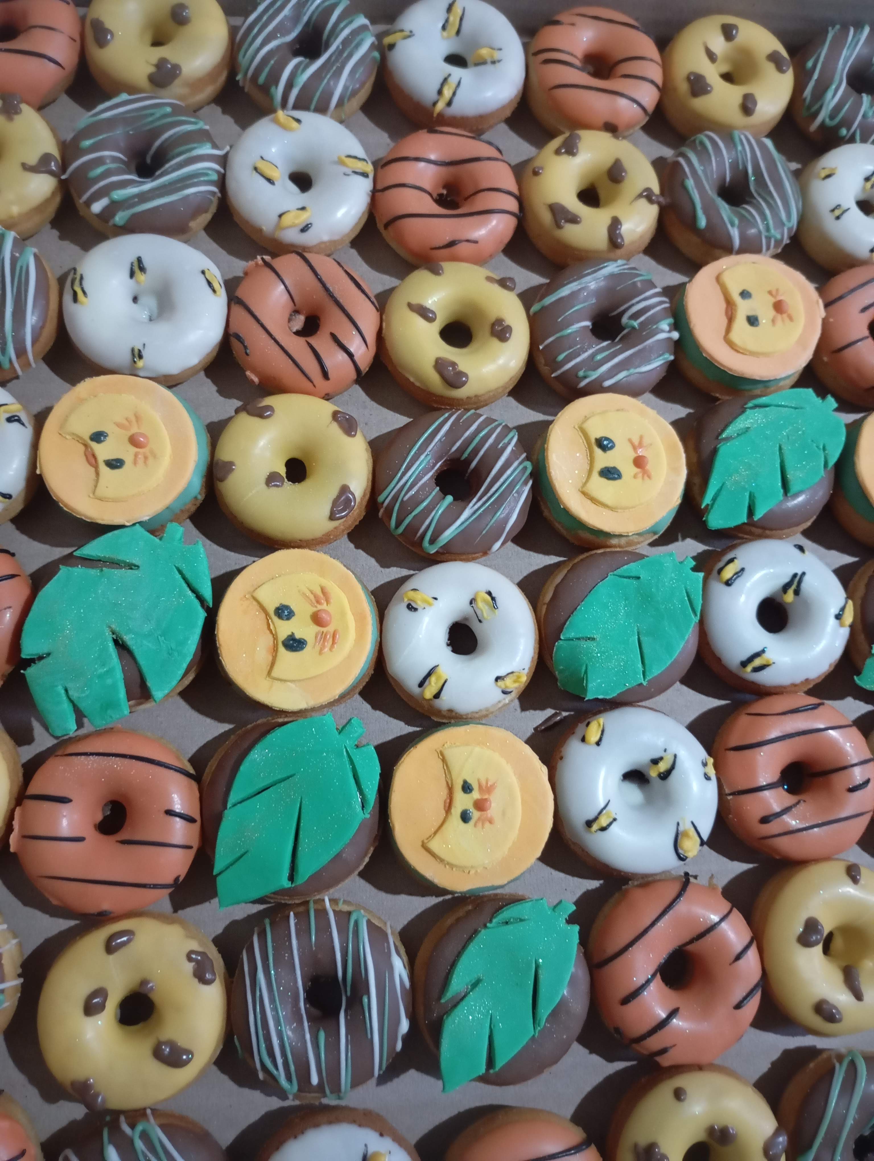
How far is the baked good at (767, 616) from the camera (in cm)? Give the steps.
Endpoints: (774, 539), (774, 693)
Actual size ≈ 5.7 cm
Size in the image = 693 - 539 = 154 px
Focal length ≈ 940 px
Distance from the camera = focal length · actual size / size in the image = 940 · 5.7 / 154 = 34.8 cm
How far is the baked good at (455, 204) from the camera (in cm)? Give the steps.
Endpoints: (372, 197), (520, 197)
Actual size ≈ 6.1 cm
Size in the image = 520 - 372 = 148 px
Distance from the camera = focal length · actual size / size in the image = 940 · 6.1 / 148 = 38.7 cm
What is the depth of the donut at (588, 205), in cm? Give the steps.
Endpoints: (519, 188), (659, 188)
Actual size ≈ 5.7 cm
Size in the image = 659 - 519 = 140 px
Distance from the camera = focal length · actual size / size in the image = 940 · 5.7 / 140 = 38.3 cm
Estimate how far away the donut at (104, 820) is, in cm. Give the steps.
Endpoints: (13, 820), (200, 820)
Actual size ≈ 6.1 cm
Size in the image = 200 - 13 = 187 px
Distance from the camera = focal length · actual size / size in the image = 940 · 6.1 / 187 = 30.7 cm
